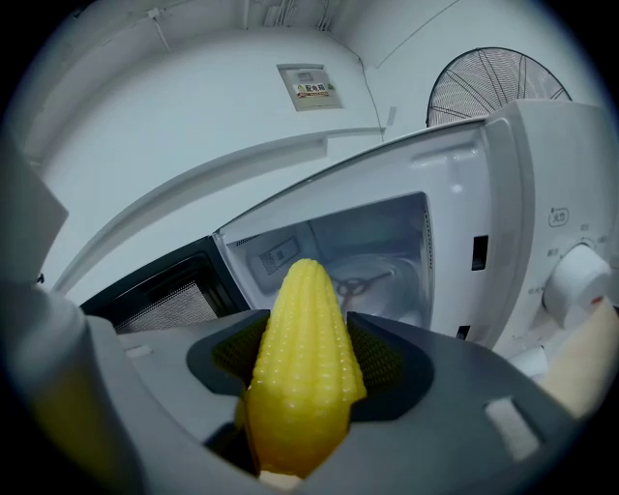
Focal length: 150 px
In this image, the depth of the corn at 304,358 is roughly 6 cm.
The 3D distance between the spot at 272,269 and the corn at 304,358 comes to 29 cm.
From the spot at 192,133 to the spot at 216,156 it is 26 cm.
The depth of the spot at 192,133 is 68 cm.
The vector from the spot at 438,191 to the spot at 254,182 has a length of 114 cm.
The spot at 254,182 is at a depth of 101 cm.
